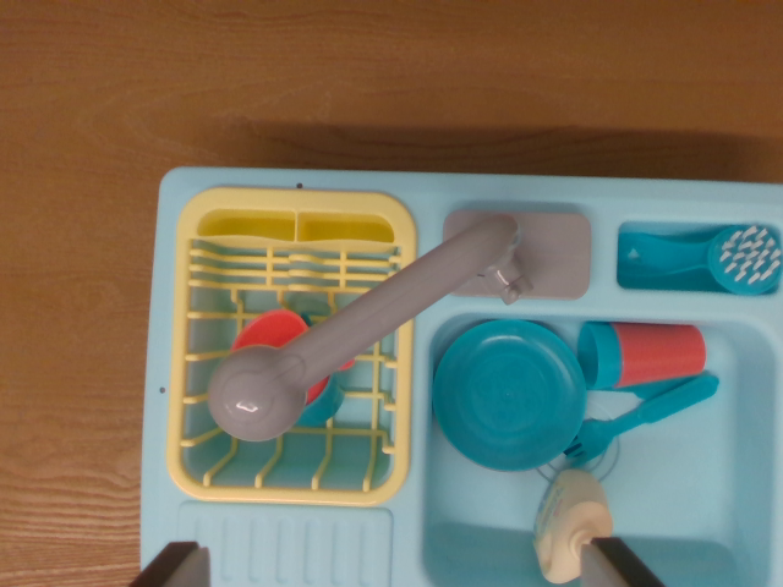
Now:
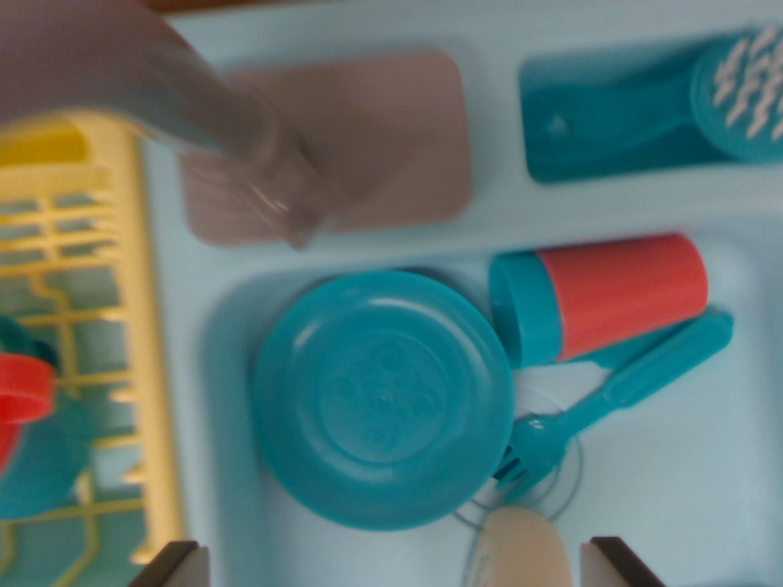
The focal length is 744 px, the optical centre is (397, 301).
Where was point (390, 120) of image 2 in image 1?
[554, 247]
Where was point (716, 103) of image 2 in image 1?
[721, 260]
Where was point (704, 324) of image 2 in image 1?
[701, 380]
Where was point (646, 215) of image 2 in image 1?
[676, 313]
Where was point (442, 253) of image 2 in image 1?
[563, 316]
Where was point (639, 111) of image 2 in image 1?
[679, 257]
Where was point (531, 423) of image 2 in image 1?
[591, 424]
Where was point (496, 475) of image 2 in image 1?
[565, 451]
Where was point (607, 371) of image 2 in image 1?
[641, 399]
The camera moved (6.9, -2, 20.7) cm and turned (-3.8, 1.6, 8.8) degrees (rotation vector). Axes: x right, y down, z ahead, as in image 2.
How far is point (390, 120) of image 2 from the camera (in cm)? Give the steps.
Same point in image 1: (554, 247)
Lens distortion: small
Corrected for the turn = (554, 247) rotated by (3.8, -1.6, -8.8) degrees = (520, 176)
Shift in x = 520 - 390 = 130 px
Pixels from centre = 520 - 397 = 123 px
Depth = (focal length * move right - pixels from centre * move ahead) / shift = (744 * 6.9 - 123 * 20.7) / 130 = (5133.6 - 2546.1) / 130 = 2587.5 / 130 = 19.9 cm
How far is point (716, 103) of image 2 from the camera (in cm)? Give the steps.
Same point in image 1: (721, 260)
Lens distortion: small
Corrected for the turn = (721, 260) rotated by (3.8, -1.6, -8.8) degrees = (685, 164)
Shift in y = 164 - 103 = 61 px
Pixels from centre = 164 - 301 = -137 px
Depth = (focal length * move down - pixels from centre * move ahead) / shift = (744 * (-2) - (-137) * 20.7) / 61 = (-1488 - (-2835.9)) / 61 = 1347.9 / 61 = 22.1 cm
